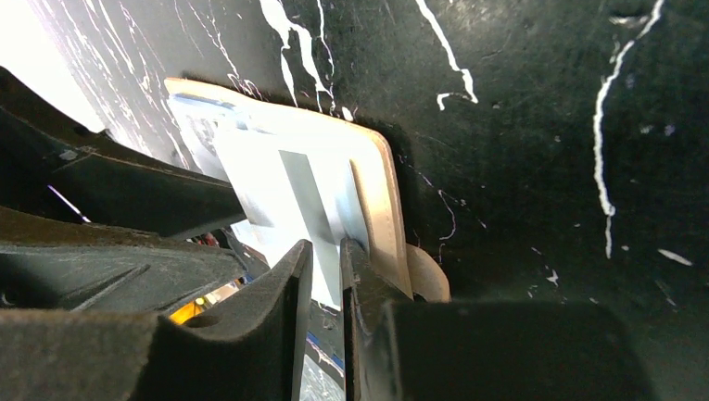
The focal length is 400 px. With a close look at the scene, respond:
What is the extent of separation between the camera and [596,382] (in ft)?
0.099

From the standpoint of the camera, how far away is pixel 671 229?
0.214 feet

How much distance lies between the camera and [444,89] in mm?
84

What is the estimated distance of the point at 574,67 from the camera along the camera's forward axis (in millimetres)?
62

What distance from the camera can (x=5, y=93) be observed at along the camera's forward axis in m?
0.156

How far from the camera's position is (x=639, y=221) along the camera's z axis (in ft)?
0.224

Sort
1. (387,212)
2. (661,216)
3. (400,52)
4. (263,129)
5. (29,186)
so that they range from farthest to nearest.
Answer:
(29,186), (263,129), (387,212), (400,52), (661,216)

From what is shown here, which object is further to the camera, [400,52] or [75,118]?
[75,118]

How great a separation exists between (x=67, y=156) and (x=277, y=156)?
9.6 cm

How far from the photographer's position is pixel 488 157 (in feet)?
0.278

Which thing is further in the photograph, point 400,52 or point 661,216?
point 400,52

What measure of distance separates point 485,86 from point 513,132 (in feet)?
0.034

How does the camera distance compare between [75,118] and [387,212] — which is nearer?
[387,212]

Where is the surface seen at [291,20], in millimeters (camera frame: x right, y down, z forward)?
(-17, -49, 109)

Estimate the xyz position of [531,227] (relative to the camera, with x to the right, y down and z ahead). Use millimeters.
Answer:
(38, 6, 87)

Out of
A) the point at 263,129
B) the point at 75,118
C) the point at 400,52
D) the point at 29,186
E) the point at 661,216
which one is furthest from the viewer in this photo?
the point at 75,118

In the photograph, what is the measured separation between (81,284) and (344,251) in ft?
0.333

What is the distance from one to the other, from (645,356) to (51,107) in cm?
22.2

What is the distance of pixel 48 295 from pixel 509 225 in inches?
6.39

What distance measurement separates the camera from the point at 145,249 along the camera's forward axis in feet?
0.465

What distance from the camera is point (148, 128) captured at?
34.0 centimetres

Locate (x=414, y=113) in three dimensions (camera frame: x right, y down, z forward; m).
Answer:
(0.014, -0.020, 0.094)
